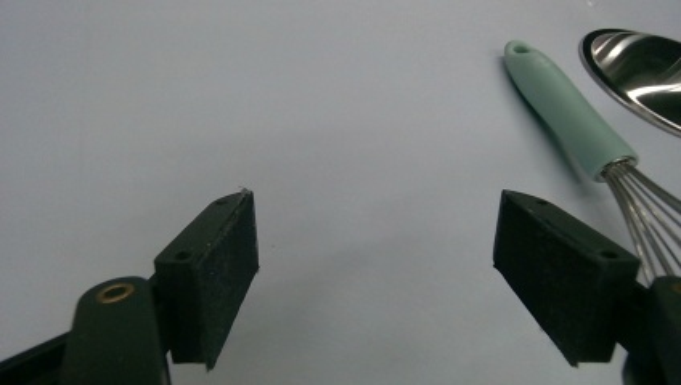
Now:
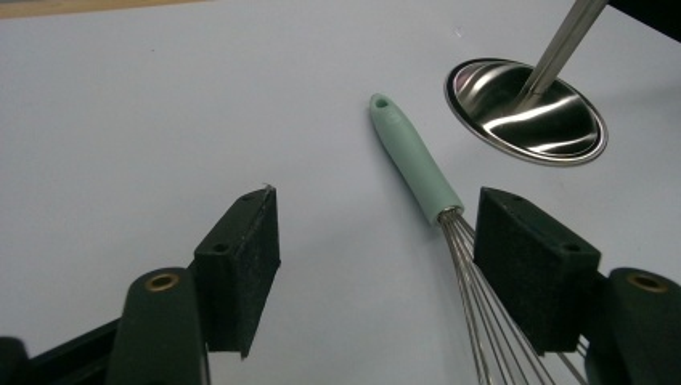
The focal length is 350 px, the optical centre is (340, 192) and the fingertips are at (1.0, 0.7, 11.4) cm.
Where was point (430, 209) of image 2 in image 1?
[591, 161]
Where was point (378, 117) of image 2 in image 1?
[517, 63]
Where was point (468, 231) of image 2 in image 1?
[646, 185]
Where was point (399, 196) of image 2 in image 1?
[543, 147]
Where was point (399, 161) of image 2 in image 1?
[544, 109]
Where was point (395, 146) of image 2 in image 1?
[541, 93]
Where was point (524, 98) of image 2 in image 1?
[680, 69]
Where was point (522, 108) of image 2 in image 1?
[677, 78]
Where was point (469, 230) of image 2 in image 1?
[648, 184]
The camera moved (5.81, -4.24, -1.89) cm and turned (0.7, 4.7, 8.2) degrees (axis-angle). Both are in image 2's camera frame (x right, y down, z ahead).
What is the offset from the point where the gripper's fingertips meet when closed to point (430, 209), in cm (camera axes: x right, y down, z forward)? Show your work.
Same point in image 1: (591, 161)
Lens distortion: small
With the camera's turn undone = (591, 161) rotated by (-0.7, -4.7, -8.2) degrees = (543, 135)
Shift in x = 543 - 430 = 113 px
Pixels from centre = 543 - 340 = 203 px
Depth = (focal length × move right - pixels from centre × move ahead) / shift = (350 × 5.81 - 203 × (-1.89)) / 113 = (2033.5 - (-383.67)) / 113 = 2417.17 / 113 = 21.4 cm
Right of the camera = (x - centre x) × depth / focal length = (430 - 340) × 21.4 / 350 = 5.5 cm
Down from the camera = (y - centre y) × depth / focal length = (209 - 192) × 21.4 / 350 = 1.0 cm
Offset = (right, down, depth) - fingertips = (5.5, 1.0, 21.4) - (1.0, 0.7, 11.4) = (4.5, 0.3, 10.0) cm
Between the fingers? no
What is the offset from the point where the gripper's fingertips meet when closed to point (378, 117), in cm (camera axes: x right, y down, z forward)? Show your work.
Same point in image 1: (517, 63)
Lens distortion: small
With the camera's turn undone = (517, 63) rotated by (-0.7, -4.7, -8.2) degrees = (463, 51)
Shift in x = 463 - 378 = 85 px
Pixels from centre = 463 - 340 = 123 px
Depth = (focal length × move right - pixels from centre × move ahead) / shift = (350 × 5.81 - 123 × (-1.89)) / 85 = (2033.5 - (-232.47)) / 85 = 2265.97 / 85 = 26.7 cm
Right of the camera = (x - centre x) × depth / focal length = (378 - 340) × 26.7 / 350 = 2.9 cm
Down from the camera = (y - centre y) × depth / focal length = (117 - 192) × 26.7 / 350 = -5.7 cm
Offset = (right, down, depth) - fingertips = (2.9, -5.7, 26.7) - (1.0, 0.7, 11.4) = (1.9, -6.4, 15.3) cm
Between the fingers? no
